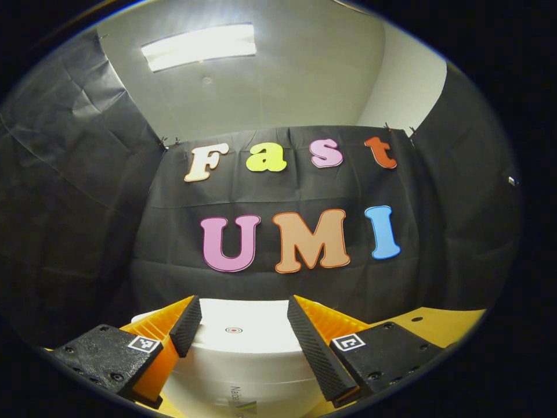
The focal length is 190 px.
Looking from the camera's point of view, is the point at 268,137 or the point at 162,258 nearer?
the point at 162,258

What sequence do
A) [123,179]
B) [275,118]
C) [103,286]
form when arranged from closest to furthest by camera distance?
1. [103,286]
2. [123,179]
3. [275,118]

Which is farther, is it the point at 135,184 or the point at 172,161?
the point at 172,161

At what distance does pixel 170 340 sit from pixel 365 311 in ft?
2.78

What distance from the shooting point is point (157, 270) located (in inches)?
29.22

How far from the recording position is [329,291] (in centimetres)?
69.3

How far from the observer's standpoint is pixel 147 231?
2.680 ft

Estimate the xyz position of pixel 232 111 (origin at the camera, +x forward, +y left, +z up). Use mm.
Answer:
(1788, 468, 1274)

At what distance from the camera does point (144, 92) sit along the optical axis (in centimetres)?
122.4

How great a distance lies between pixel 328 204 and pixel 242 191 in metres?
0.43

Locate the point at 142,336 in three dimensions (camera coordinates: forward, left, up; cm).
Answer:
(5.9, 7.4, -8.7)

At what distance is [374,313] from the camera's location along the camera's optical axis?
0.62 meters

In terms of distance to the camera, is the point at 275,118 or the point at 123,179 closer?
the point at 123,179

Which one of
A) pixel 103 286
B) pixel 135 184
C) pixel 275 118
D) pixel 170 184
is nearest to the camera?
pixel 103 286

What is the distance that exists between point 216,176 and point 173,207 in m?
0.32

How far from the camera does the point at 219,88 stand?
1443 millimetres

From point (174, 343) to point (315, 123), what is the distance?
2.40 metres

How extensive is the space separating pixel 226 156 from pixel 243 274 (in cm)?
75.8

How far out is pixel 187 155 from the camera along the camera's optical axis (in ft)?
3.45

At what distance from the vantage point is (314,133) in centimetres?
104.2

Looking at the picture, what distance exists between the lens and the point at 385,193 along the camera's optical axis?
834 millimetres

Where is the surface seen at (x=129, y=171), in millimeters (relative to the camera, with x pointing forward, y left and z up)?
(698, 754, 229)

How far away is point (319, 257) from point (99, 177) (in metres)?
1.03
